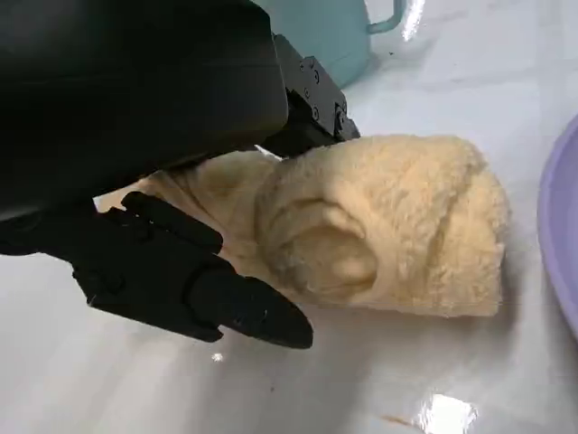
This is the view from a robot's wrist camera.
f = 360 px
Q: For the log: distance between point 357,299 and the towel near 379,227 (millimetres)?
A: 28 mm
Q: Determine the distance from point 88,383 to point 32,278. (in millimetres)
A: 157 mm
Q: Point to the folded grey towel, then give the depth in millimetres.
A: Not in frame
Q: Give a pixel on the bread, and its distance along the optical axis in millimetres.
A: No bread in this image
